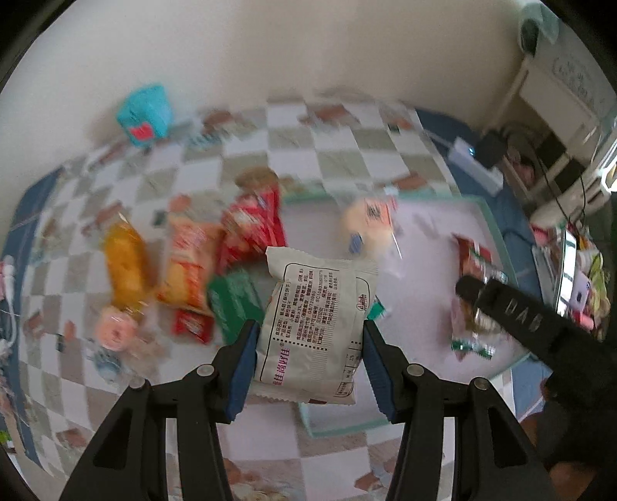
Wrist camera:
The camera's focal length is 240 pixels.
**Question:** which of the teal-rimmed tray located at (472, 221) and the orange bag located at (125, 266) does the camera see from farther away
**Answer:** The teal-rimmed tray.

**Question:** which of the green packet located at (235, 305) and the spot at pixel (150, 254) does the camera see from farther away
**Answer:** The spot at pixel (150, 254).

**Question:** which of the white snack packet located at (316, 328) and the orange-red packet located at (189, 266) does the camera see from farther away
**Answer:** The orange-red packet.

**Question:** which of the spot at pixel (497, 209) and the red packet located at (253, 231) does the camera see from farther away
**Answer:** The spot at pixel (497, 209).

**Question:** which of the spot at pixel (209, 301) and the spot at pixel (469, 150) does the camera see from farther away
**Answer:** The spot at pixel (469, 150).

